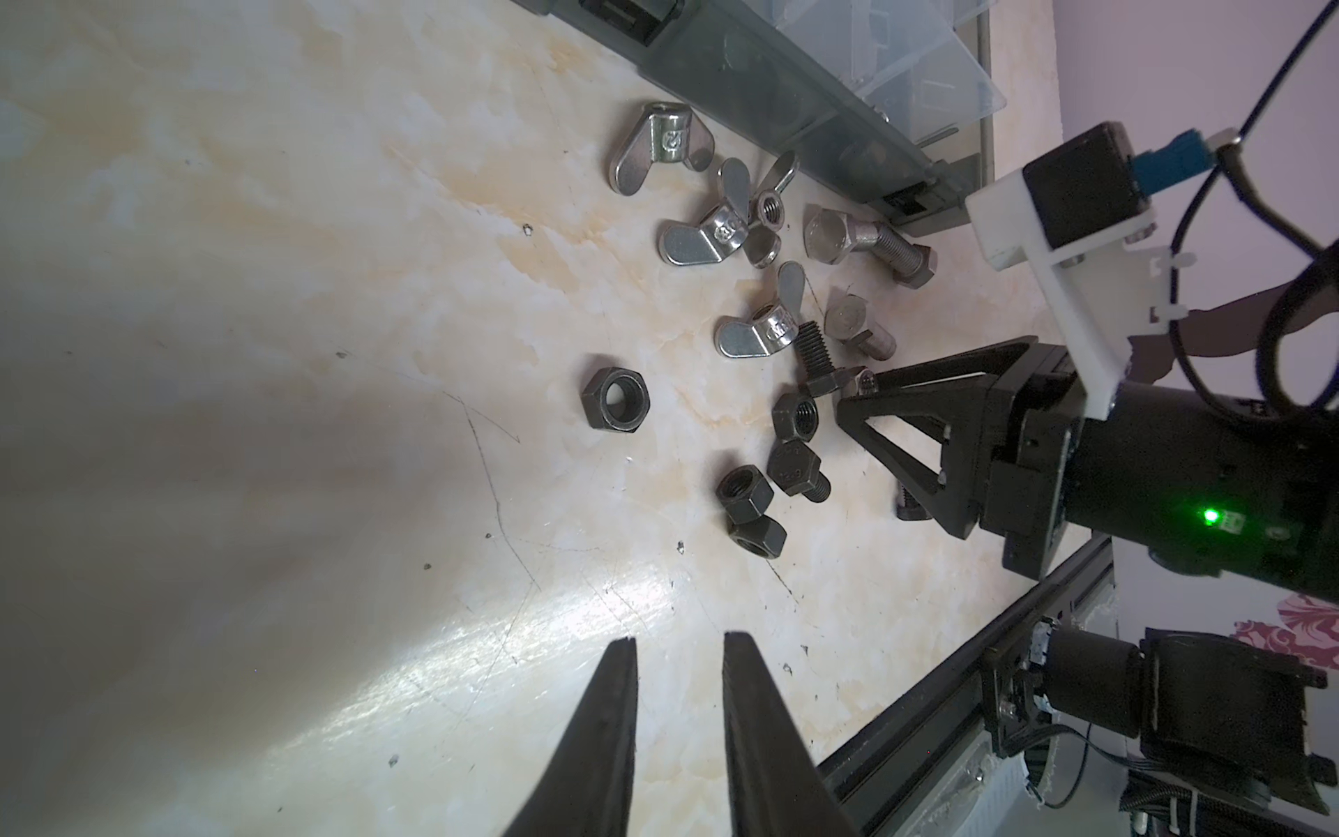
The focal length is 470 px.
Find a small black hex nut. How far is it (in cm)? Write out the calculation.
Position in the image: (621, 416)
Edges: (581, 394), (649, 403)
Apparent size = sqrt((649 - 581)^2 + (403 - 394)^2) = 69 px
Physical size: about 2.4 cm
Distance from the camera = focal length * physical size / apparent size = 470 * 2.4 / 69 = 16.3 cm
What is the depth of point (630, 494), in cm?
17.3
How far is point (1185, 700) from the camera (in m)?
0.302
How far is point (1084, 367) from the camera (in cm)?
16.8
